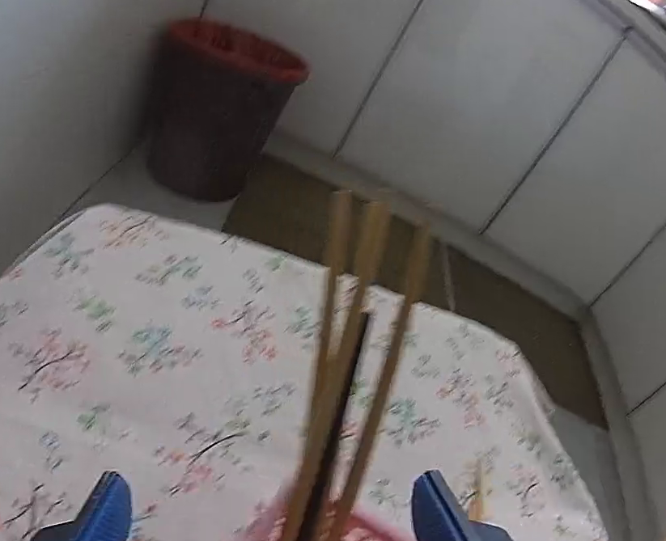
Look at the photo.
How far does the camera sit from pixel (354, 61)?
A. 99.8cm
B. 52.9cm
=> A. 99.8cm
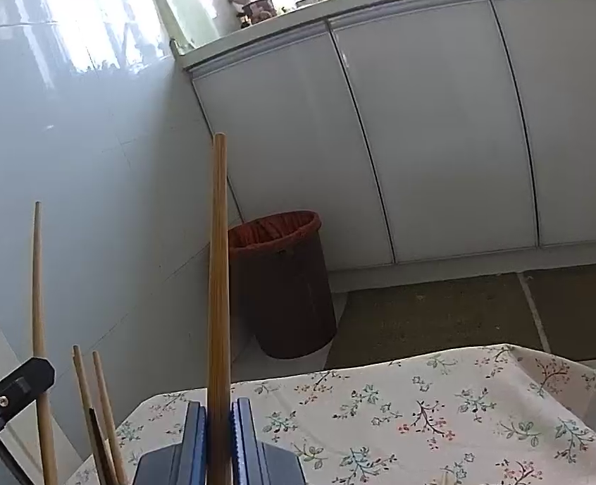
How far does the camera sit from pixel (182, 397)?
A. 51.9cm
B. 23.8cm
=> A. 51.9cm
